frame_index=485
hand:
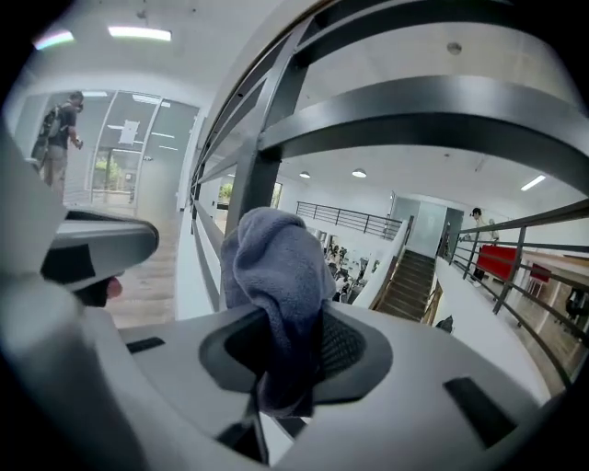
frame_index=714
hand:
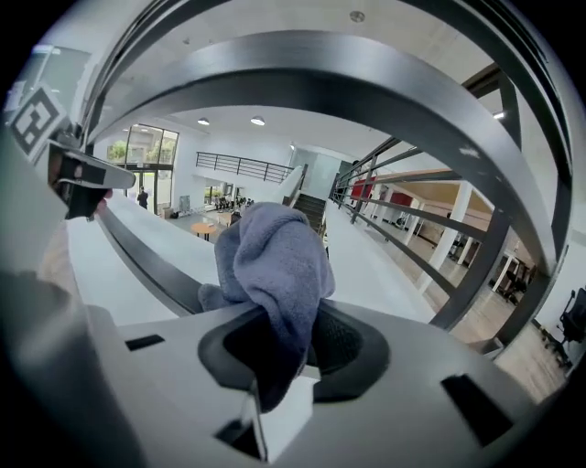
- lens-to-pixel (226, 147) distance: 21 ft.
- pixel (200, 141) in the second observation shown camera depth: 21 ft.
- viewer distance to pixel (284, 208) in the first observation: 28 ft.
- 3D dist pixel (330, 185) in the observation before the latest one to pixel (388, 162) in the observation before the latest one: 11 ft.
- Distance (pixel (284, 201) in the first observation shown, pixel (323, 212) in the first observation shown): 8 ft.
